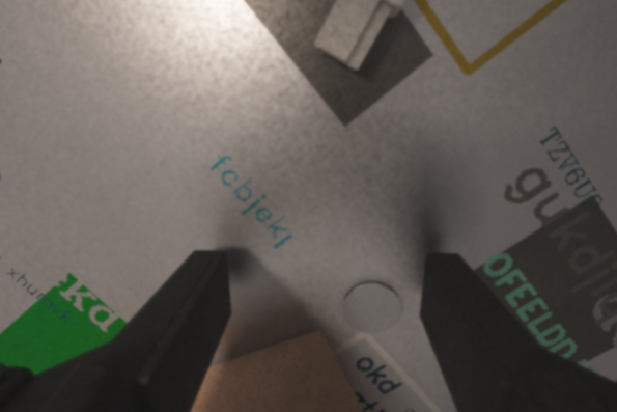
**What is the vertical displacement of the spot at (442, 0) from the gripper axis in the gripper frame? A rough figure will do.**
Estimate: 76 millimeters up.

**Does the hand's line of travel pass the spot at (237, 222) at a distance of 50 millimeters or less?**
Yes.

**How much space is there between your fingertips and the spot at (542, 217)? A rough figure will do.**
The gap is 66 millimeters.

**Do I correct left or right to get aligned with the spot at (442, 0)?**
The answer is right.

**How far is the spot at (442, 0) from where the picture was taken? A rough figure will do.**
82 millimeters from the camera.

